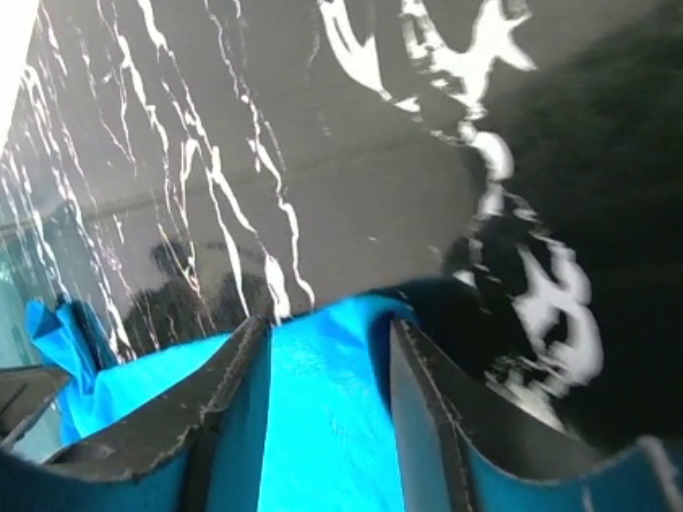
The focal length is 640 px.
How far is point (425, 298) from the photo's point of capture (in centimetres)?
14.7

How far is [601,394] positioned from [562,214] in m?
0.034

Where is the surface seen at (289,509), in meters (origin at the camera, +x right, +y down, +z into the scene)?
(-0.019, 0.094, 0.237)

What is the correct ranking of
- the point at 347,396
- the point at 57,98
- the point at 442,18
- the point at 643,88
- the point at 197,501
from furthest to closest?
the point at 57,98, the point at 347,396, the point at 442,18, the point at 643,88, the point at 197,501

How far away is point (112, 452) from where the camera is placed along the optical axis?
71mm

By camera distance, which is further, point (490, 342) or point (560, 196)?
point (490, 342)

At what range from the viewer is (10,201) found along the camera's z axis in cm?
60.4

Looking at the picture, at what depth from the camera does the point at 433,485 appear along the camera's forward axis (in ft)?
0.281

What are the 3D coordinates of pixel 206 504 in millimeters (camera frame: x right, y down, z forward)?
(-16, 29, 75)

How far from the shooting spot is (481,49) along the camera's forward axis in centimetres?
11.5

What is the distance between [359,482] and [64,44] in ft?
0.866

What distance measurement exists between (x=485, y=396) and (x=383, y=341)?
65 mm

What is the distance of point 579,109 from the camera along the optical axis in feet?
0.336

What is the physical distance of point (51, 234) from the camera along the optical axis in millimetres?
484

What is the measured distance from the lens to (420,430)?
0.098 m

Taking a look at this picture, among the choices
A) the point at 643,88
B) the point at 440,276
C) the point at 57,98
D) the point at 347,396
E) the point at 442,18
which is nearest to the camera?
the point at 643,88

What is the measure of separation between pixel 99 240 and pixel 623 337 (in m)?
0.324

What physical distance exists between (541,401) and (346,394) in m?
0.066

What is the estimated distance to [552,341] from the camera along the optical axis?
0.121 m

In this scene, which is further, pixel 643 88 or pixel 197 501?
pixel 643 88

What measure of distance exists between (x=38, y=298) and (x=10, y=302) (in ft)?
0.628

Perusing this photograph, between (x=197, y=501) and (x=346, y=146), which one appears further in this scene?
(x=346, y=146)

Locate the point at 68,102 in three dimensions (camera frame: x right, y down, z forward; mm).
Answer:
(-149, -84, 343)
